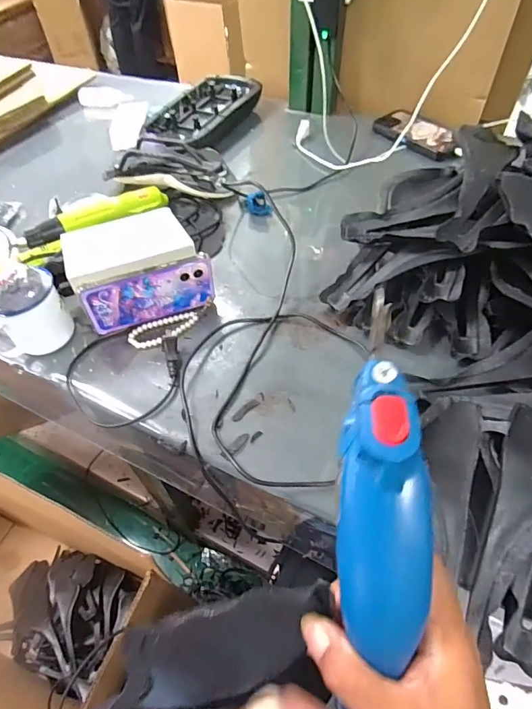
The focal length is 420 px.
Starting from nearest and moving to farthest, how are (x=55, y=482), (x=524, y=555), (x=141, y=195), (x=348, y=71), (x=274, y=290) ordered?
1. (x=524, y=555)
2. (x=274, y=290)
3. (x=141, y=195)
4. (x=348, y=71)
5. (x=55, y=482)

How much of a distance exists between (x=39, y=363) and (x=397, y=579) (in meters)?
0.516

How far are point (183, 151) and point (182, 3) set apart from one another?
139.9cm

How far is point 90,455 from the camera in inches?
47.65

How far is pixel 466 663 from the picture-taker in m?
0.175

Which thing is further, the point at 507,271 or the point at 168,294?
the point at 168,294

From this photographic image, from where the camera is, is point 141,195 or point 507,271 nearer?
point 507,271

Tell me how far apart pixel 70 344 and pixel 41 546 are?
2.932 feet

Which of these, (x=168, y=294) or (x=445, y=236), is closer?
(x=445, y=236)

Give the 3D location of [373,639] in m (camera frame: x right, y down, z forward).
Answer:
(0.049, 0.131, 0.179)

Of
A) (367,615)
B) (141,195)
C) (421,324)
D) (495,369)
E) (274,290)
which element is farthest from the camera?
(141,195)

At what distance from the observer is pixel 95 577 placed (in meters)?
0.986

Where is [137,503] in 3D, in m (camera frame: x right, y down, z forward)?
(-0.357, 0.417, 1.085)

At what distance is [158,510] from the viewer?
1036 millimetres

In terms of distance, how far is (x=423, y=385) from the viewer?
0.481m

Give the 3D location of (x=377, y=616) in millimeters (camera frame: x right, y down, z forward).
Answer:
(51, 120, 180)

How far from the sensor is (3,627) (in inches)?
39.37

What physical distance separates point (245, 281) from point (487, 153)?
0.332m

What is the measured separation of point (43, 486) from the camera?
1.350m

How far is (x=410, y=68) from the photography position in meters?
0.868

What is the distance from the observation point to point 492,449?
15.89 inches

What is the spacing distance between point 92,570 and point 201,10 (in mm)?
2019

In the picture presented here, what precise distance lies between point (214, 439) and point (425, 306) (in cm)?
31.5
